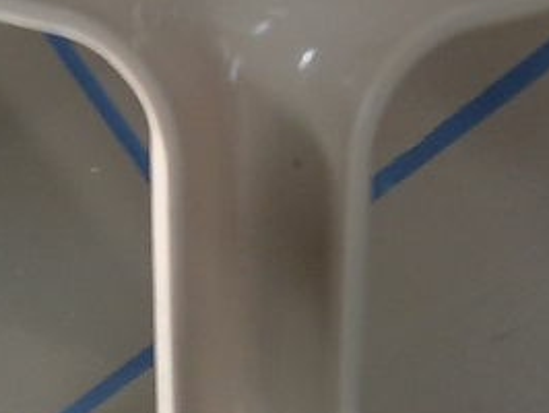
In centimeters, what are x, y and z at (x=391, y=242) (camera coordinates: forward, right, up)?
(41.1, 4.9, -1.6)

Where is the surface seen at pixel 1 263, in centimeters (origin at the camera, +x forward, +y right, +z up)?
(49.3, -14.4, -3.0)

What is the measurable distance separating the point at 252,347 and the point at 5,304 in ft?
1.249

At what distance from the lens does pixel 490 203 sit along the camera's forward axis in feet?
1.297

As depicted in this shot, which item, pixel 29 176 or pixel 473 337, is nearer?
pixel 473 337

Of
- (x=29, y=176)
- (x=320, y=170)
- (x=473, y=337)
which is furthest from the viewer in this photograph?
(x=29, y=176)

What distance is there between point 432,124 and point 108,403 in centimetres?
21.9

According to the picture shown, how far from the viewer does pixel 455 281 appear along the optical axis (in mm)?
404

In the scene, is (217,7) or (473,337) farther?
(473,337)

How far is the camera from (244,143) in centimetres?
14.3

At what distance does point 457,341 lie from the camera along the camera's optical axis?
40.8 cm

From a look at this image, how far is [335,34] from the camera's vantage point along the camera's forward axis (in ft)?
0.472

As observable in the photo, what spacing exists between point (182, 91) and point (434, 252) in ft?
0.917

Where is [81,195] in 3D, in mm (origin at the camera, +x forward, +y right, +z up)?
(468, -96, 6)

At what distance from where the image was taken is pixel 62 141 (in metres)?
0.467

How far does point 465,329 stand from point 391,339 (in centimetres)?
3.2

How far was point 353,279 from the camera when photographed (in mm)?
138

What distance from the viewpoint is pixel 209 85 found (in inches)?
5.59

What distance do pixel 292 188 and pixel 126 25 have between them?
3.4cm

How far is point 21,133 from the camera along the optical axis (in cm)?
47.5

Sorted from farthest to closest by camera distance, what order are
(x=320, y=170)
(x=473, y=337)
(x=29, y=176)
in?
1. (x=29, y=176)
2. (x=473, y=337)
3. (x=320, y=170)

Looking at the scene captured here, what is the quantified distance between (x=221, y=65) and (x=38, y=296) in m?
0.370
